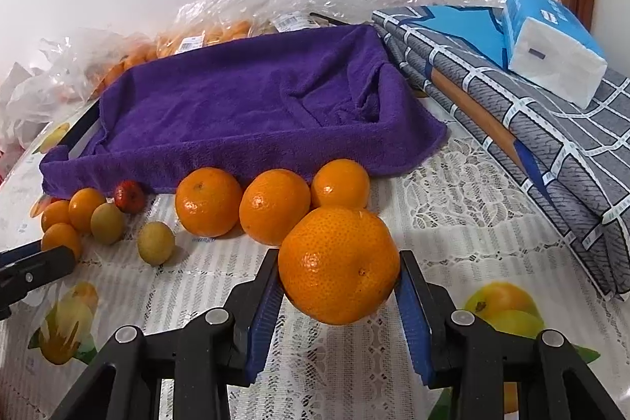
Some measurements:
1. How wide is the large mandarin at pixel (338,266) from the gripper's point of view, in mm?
41 millimetres.
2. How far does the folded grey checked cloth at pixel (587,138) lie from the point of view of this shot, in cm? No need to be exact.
17 centimetres.
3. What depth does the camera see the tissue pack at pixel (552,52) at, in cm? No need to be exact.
20 centimetres.
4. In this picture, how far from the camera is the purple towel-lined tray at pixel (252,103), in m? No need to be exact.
0.27 metres.
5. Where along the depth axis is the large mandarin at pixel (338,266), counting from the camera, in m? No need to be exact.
0.10 metres.
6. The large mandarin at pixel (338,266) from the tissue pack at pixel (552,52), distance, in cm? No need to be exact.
24 centimetres.
